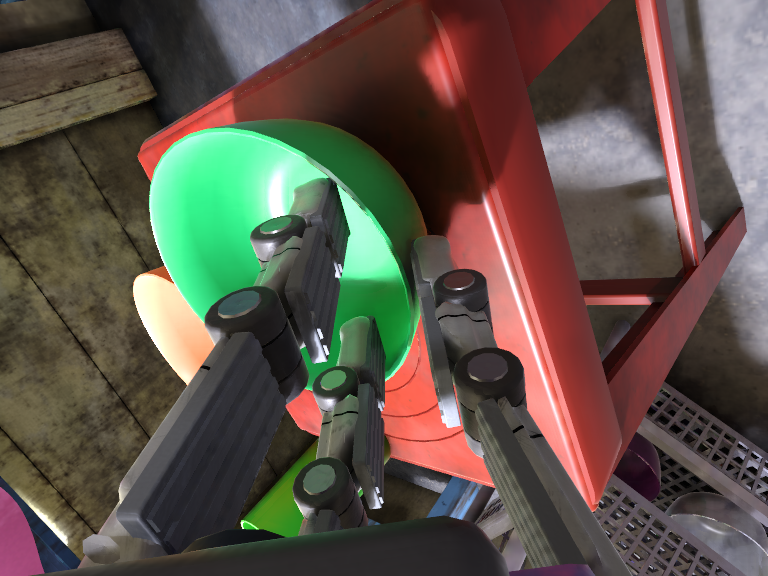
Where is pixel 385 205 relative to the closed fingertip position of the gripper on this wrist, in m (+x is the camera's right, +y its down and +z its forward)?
(-0.001, -0.030, 0.001)

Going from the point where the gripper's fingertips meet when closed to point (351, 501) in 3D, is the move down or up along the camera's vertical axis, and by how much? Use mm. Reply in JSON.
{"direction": "down", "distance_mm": 49}

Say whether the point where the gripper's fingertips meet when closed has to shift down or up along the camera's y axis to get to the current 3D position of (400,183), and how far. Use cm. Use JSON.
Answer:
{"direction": "up", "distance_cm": 4.1}

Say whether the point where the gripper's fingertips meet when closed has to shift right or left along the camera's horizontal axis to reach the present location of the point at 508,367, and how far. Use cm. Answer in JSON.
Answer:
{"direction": "right", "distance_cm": 2.4}

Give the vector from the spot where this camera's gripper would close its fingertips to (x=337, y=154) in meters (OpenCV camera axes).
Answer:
(-0.016, -0.046, 0.000)

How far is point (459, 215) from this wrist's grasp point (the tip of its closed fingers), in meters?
0.059

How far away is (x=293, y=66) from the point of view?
20.4cm

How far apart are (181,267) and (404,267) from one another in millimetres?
112

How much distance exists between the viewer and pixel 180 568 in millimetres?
25

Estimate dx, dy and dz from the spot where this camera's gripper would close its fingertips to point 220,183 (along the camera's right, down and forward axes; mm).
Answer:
(-73, -49, 57)

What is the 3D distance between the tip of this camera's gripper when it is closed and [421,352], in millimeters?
108

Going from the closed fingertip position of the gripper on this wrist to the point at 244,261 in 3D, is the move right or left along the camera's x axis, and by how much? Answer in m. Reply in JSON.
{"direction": "left", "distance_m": 0.069}

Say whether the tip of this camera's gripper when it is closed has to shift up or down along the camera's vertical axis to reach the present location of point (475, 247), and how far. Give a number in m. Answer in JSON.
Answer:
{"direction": "up", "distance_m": 0.021}

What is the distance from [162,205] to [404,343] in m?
0.110

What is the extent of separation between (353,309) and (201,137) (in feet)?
0.353

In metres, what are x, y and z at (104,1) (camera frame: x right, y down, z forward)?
(-0.489, -0.501, 0.854)

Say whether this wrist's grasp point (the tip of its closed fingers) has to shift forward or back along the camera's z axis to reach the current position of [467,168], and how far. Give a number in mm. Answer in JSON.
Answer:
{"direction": "forward", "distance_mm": 26}

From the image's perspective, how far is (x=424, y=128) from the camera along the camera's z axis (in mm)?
182

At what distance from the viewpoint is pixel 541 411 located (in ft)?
0.745

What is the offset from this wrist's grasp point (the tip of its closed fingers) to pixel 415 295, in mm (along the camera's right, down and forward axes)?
(9, -2, 8)
